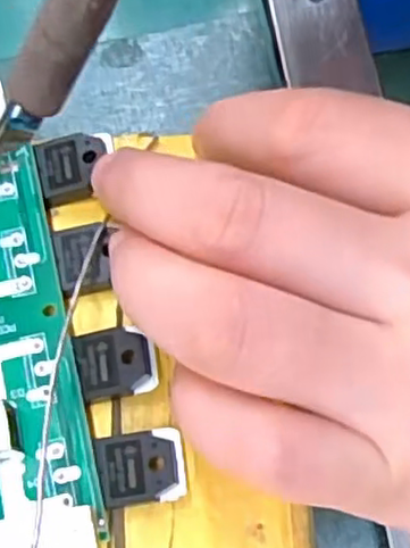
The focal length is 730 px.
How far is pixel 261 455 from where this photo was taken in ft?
0.401

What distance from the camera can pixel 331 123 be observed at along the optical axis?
5.52 inches

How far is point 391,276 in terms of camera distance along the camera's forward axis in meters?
0.127

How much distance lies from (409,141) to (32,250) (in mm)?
86

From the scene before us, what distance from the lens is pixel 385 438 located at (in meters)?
0.128

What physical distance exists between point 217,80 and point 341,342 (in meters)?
0.110

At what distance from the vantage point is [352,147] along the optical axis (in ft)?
0.454

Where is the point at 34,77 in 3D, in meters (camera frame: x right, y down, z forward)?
(-0.034, -0.038, 0.151)

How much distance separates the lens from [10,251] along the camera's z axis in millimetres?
170

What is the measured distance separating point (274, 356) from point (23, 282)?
70 mm

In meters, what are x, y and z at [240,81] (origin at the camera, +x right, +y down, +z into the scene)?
(0.010, -0.052, 0.211)

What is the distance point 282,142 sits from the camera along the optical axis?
0.466 ft

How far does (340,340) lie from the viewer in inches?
4.90

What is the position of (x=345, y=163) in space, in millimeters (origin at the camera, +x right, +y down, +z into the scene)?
(26, -20, 139)

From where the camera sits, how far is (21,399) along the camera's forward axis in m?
0.158
